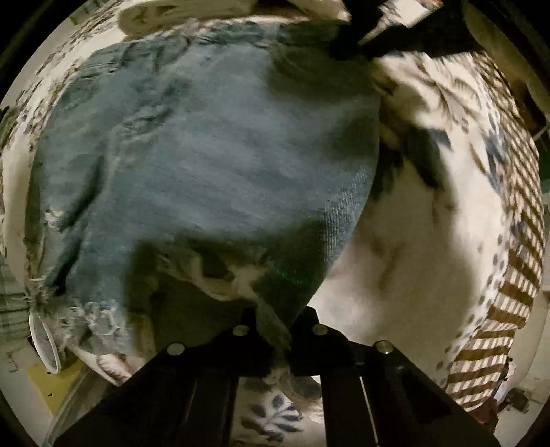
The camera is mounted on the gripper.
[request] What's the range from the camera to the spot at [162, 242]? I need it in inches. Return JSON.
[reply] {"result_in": 6.9}
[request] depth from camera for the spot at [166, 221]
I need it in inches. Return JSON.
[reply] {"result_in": 6.8}
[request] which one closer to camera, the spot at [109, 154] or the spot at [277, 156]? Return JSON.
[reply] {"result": "spot at [277, 156]"}
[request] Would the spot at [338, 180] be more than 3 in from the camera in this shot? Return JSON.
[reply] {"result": true}
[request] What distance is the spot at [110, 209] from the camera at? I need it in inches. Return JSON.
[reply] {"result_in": 7.0}
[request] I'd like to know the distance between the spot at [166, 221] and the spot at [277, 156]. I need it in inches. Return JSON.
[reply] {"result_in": 4.4}
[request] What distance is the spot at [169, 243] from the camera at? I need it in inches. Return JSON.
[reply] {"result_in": 6.8}
